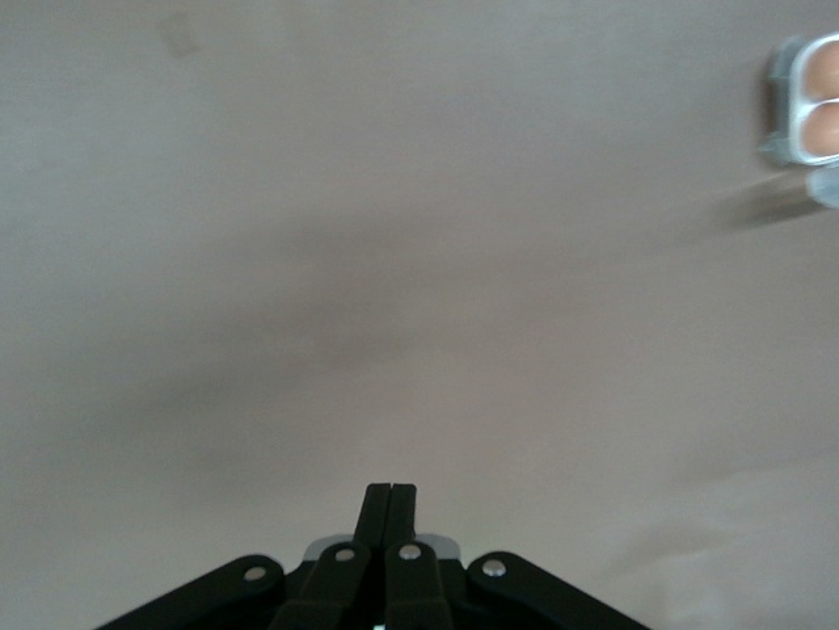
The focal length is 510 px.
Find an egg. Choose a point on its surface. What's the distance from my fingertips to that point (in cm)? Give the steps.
Where the fingertips would meet: pixel (391, 513), depth: about 16.4 cm
Egg: pixel (819, 127), depth: about 41.4 cm
Ahead = object depth - fingertip depth = 41.4 - 16.4 = 25.0 cm
Right of the fingertips: about 33.6 cm
Down from the fingertips: about -22.0 cm
Distance = sqrt(ahead^2 + right^2 + down^2) = sqrt(25.0^2 + 33.6^2 + (-22.0)^2) = 47.3 cm
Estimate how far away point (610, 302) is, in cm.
50.6
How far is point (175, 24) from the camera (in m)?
0.41
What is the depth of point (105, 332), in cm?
50.9
